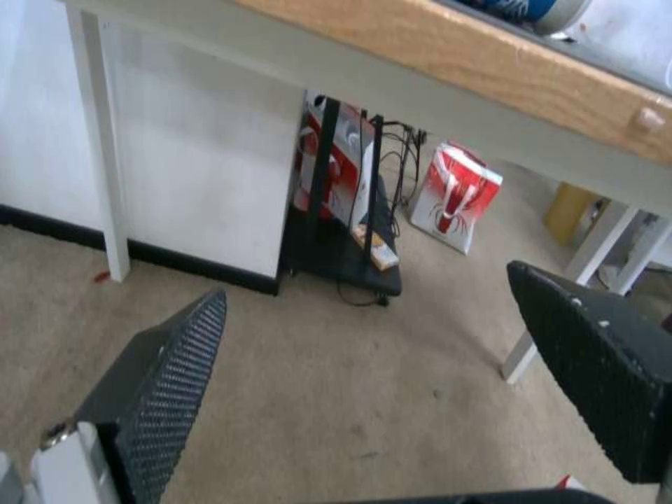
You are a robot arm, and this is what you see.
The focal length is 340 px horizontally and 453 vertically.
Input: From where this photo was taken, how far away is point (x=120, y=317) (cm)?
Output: Roughly 86 centimetres
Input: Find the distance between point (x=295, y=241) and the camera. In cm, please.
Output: Roughly 113 centimetres
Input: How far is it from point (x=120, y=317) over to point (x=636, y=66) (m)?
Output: Roughly 1.02 metres
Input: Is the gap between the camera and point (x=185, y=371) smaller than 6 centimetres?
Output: No
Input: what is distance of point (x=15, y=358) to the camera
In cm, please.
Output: Roughly 73 centimetres
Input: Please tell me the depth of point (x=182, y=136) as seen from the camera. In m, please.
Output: Roughly 0.84 metres
